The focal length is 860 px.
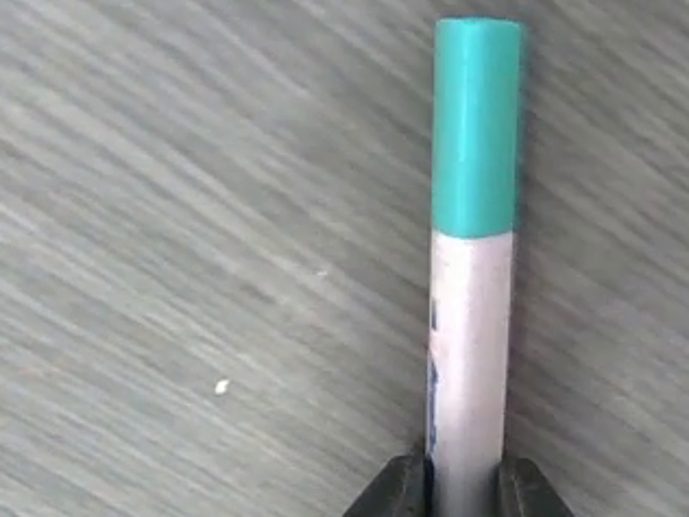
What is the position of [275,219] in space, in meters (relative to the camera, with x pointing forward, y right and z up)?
(0.141, -0.011, 0.006)

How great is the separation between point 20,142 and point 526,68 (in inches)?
3.10

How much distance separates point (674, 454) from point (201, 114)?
0.096 meters

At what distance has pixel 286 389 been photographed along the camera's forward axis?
147mm

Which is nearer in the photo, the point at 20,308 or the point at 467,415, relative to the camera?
the point at 467,415

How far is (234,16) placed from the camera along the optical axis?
0.135 metres

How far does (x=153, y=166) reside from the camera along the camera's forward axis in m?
0.142

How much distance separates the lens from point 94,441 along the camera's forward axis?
0.508ft

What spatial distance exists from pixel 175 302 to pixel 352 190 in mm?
35

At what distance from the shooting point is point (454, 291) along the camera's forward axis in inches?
4.92

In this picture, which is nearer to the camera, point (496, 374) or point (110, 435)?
point (496, 374)

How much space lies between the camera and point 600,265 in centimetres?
13.5

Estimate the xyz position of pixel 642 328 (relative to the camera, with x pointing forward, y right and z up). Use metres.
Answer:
(0.136, 0.049, -0.011)

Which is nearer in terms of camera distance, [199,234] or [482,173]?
[482,173]

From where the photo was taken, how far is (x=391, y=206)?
0.138 metres

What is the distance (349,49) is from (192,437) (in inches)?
2.77

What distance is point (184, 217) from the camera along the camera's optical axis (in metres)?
0.143

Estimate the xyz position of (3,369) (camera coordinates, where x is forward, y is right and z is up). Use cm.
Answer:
(15.4, -5.8, -1.9)

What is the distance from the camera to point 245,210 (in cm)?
14.1

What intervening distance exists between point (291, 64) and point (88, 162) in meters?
0.036

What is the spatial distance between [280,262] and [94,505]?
0.058 metres
